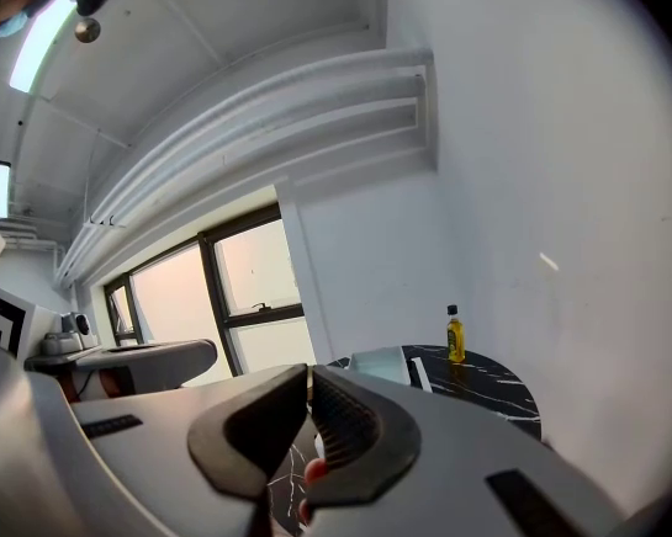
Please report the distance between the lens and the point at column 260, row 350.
~1.55 m.
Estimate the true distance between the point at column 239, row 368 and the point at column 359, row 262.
~1.55 m.
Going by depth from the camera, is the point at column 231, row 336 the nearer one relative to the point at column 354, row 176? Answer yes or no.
No.
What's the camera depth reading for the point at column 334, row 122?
~1.03 m.
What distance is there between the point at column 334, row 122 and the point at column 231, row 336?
~1.96 m.
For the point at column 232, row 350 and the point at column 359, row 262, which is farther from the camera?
The point at column 232, row 350.
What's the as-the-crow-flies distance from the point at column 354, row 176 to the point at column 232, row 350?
~1.81 m.
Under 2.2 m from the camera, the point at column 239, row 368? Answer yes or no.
Yes.
